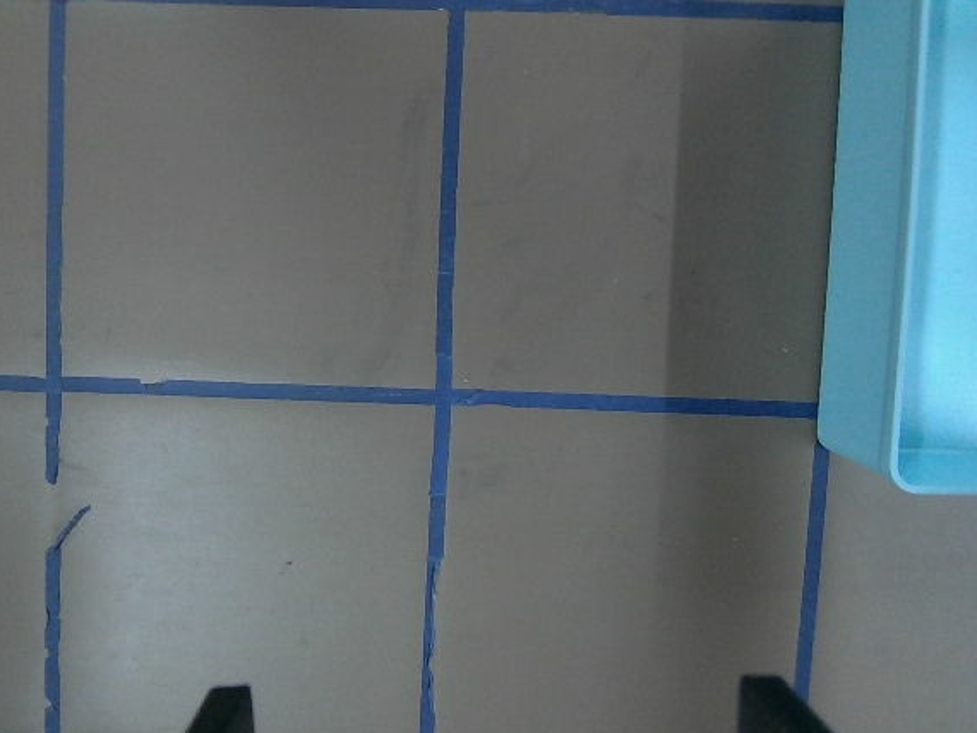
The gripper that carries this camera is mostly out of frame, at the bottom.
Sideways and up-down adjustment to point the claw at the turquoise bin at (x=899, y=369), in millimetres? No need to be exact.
221 mm right; 57 mm up
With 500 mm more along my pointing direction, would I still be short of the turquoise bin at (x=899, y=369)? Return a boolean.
false
